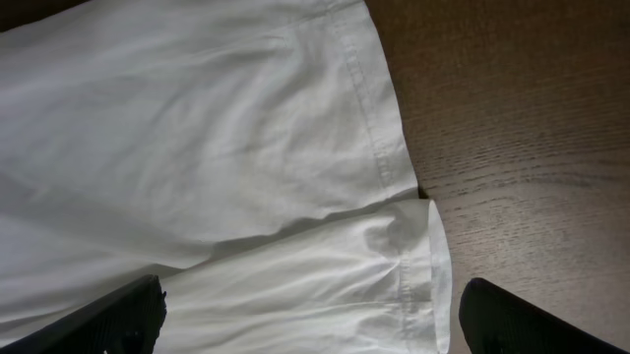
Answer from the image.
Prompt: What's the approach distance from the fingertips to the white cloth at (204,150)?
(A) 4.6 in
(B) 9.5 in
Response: (A) 4.6 in

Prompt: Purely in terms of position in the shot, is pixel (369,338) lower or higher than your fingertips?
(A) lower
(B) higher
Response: (A) lower

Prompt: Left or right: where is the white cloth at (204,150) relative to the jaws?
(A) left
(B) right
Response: (A) left

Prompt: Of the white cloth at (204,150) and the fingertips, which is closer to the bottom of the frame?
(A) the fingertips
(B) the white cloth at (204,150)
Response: (A) the fingertips

